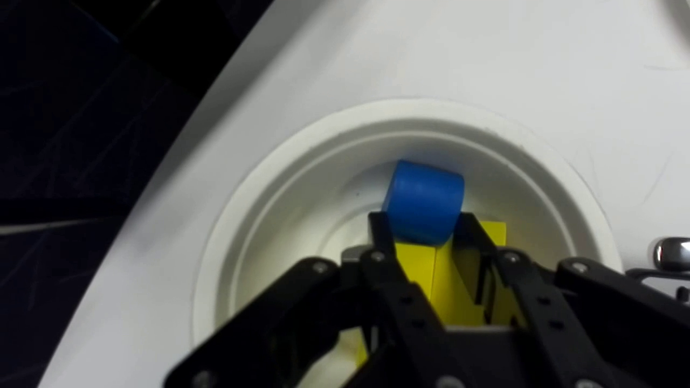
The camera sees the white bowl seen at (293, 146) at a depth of 15 cm.
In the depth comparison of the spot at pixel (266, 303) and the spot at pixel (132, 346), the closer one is the spot at pixel (266, 303).
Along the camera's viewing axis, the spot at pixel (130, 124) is 90 cm out.
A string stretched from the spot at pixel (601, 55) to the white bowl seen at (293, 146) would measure 17 cm.
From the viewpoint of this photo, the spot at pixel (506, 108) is 20 cm away.
